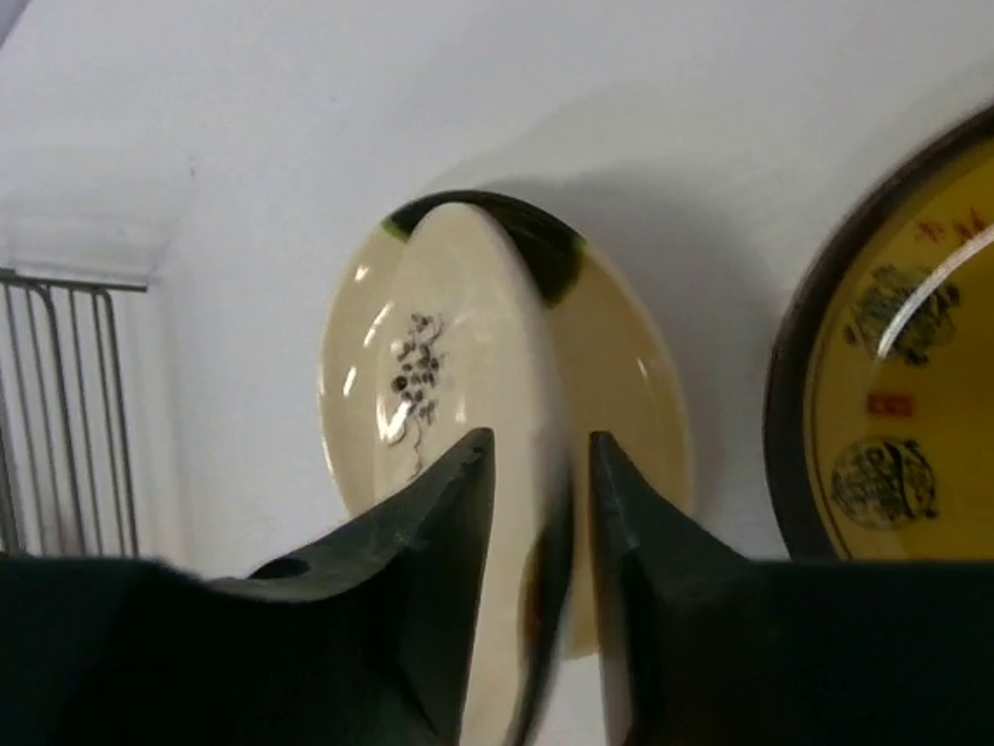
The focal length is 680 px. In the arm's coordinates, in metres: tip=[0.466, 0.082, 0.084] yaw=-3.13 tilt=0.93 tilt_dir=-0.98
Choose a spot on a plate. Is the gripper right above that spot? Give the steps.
Plate: at (937, 398)
Where the gripper would land: (646, 411)
Error right in the picture ≈ 0.069 m
Error up in the picture ≈ 0.011 m
Picture right, in the arm's axes = (cos(yaw), sin(yaw)) = (cos(-3.13), sin(-3.13)) = (-1.000, -0.012)
Picture up, in the arm's axes = (-sin(yaw), cos(yaw)) = (0.012, -1.000)
Move = error right × picture right + error up × picture up = 0.069 × (-1.000, -0.012) + 0.011 × (0.012, -1.000) = (-0.069, -0.012) m
Target = tip + move = (0.466, 0.082) + (-0.069, -0.012) = (0.397, 0.070) m
Length of the move = √((-0.069)² + (-0.012)²) = 0.070 m
Lined up (within 0.02 m)? 0.070 ≥ 0.02, so no
